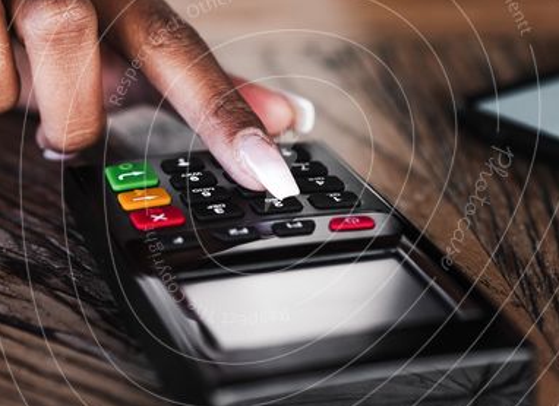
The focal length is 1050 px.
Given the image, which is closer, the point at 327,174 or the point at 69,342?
the point at 69,342

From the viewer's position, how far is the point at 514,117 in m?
0.29

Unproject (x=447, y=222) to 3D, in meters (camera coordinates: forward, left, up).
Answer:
(0.25, -0.04, 0.00)

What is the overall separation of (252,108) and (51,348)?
100 mm

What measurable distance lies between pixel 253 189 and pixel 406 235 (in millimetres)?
37

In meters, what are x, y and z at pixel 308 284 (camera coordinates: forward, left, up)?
(0.21, -0.01, -0.02)

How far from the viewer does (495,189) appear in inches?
10.4

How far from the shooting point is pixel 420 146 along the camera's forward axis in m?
0.29

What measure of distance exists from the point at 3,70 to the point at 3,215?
0.14ft

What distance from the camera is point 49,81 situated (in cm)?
27

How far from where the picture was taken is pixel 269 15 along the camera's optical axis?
363mm

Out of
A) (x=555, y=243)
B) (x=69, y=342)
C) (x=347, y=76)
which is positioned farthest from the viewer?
(x=347, y=76)

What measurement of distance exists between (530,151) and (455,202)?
34 mm

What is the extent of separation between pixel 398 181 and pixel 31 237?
0.30 feet

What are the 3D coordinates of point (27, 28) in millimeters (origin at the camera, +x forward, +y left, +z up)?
(265, 64, 44)

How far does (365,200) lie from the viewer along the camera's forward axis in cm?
24

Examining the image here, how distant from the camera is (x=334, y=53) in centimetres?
35

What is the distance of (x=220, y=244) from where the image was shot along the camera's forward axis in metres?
0.22

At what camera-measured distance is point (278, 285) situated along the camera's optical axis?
0.21 meters

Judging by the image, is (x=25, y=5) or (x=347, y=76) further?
(x=347, y=76)

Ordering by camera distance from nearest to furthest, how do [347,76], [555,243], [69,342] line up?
1. [69,342]
2. [555,243]
3. [347,76]

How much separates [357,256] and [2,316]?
74mm
